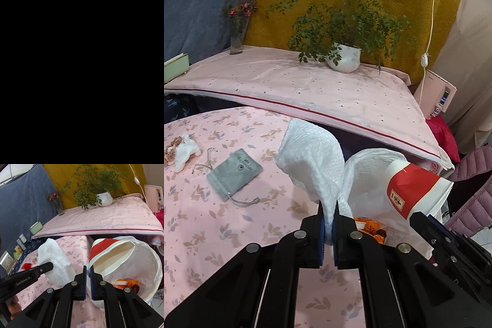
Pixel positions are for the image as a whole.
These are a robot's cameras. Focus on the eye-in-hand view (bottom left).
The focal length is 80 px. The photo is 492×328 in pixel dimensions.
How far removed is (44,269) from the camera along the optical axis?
138mm

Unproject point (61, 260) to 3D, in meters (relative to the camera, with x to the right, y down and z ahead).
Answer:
(-0.047, 0.031, 0.170)

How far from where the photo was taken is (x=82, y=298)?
0.062 meters

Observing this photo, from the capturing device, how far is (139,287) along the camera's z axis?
0.255 m

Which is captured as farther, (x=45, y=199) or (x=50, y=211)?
(x=50, y=211)

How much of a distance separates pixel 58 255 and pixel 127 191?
36.30 inches

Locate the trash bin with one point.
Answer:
[157,265]

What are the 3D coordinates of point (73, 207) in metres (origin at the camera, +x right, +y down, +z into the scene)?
(-0.154, -0.637, 1.178)

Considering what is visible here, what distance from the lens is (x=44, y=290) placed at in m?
0.260

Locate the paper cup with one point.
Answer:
[108, 254]

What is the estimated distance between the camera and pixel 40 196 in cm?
93.2

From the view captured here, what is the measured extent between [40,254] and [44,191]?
129.8 cm

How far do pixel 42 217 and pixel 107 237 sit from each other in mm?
1127

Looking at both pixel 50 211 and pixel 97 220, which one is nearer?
pixel 97 220

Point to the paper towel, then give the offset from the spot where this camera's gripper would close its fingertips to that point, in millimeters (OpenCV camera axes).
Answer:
(55,257), offset (-72, -16, 41)

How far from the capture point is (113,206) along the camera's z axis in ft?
1.955

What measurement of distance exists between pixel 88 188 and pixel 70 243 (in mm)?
579

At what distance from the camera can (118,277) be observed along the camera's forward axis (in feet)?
1.161

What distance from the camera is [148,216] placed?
300 mm

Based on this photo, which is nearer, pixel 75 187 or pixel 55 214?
pixel 75 187
